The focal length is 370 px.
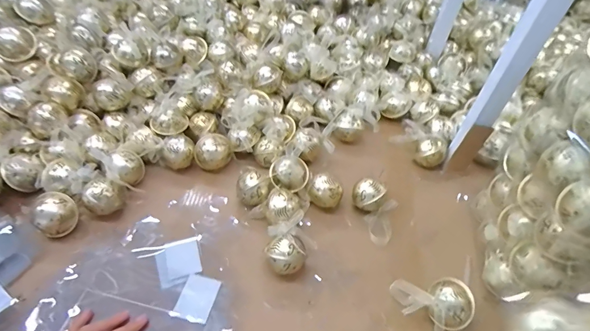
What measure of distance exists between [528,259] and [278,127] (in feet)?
1.348

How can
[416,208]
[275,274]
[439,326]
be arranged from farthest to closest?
[416,208] → [275,274] → [439,326]

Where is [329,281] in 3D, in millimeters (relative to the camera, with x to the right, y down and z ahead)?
(48, 162, 516)

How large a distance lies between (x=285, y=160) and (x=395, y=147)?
231 mm

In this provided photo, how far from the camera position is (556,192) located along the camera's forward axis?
1.313ft

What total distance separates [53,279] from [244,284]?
0.251 meters

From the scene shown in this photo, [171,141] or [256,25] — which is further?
[256,25]

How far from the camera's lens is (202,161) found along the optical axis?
0.622 metres

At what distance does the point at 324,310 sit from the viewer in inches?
19.15

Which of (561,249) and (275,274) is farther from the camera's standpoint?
(275,274)

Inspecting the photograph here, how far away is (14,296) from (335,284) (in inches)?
16.49

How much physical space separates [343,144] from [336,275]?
26.1 cm

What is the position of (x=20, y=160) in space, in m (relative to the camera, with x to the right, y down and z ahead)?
(-0.416, -0.008, 0.563)

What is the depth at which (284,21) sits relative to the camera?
798mm

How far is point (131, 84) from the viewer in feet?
2.146

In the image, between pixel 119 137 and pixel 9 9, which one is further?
pixel 9 9

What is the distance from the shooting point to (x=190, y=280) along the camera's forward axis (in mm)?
504

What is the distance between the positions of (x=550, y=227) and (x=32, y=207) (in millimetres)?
657

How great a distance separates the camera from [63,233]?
20.86 inches

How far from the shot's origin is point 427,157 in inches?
25.53

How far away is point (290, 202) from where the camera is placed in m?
0.546

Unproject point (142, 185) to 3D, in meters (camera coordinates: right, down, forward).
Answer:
(-0.252, 0.033, 0.613)

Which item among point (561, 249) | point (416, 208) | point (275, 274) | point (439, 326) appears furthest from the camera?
point (416, 208)
